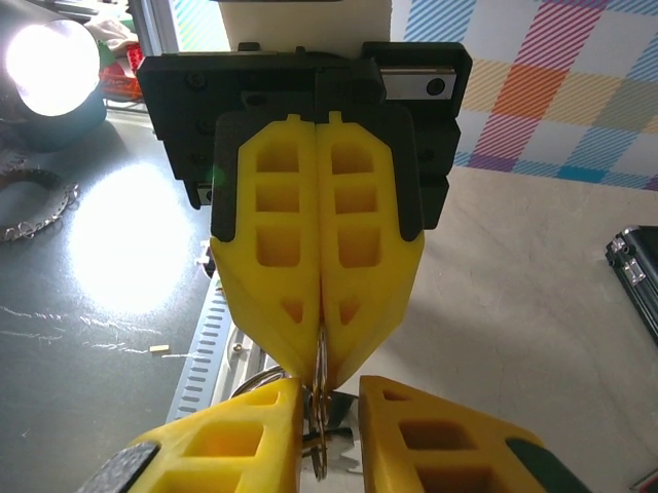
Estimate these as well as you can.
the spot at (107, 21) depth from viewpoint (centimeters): 82.0
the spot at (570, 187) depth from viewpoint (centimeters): 69.9
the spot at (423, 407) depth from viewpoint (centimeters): 7.4
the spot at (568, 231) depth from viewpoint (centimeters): 63.1
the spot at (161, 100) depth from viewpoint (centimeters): 12.2
